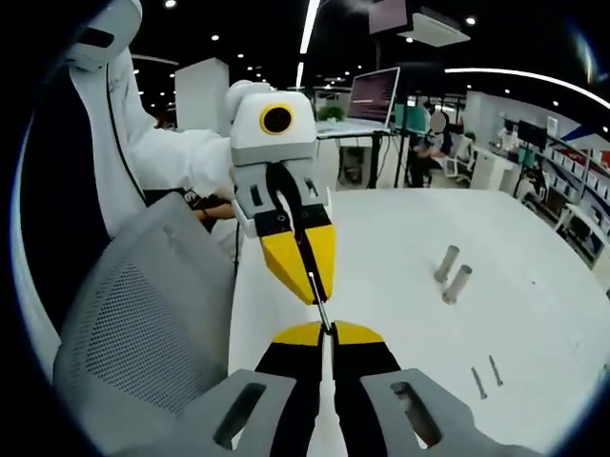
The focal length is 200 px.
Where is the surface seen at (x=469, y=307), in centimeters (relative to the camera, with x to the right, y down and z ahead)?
(24.2, 11.7, 24.0)

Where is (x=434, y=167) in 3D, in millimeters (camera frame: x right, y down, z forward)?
(1410, -799, 2061)

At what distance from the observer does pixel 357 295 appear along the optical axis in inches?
11.07

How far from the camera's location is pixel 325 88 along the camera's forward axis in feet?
14.27

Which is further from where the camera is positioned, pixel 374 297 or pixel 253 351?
pixel 374 297

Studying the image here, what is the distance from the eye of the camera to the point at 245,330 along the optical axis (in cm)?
23.1

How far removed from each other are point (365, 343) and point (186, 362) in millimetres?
213

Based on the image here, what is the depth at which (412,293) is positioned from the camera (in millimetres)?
278

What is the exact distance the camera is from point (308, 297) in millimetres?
110

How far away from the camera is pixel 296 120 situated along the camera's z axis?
0.482ft

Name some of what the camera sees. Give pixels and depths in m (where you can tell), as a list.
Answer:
- thin cotter pin (318, 300): 0.113 m
- grey mesh chair (143, 315)

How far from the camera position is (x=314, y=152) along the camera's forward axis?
18.1cm

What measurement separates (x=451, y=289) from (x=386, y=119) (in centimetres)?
57.2

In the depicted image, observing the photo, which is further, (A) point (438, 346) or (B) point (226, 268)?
(B) point (226, 268)

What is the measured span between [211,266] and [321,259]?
0.734 feet

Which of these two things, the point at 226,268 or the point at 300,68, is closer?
the point at 226,268

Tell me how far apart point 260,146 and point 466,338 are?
13.35 inches

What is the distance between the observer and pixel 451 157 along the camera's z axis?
1.96 metres
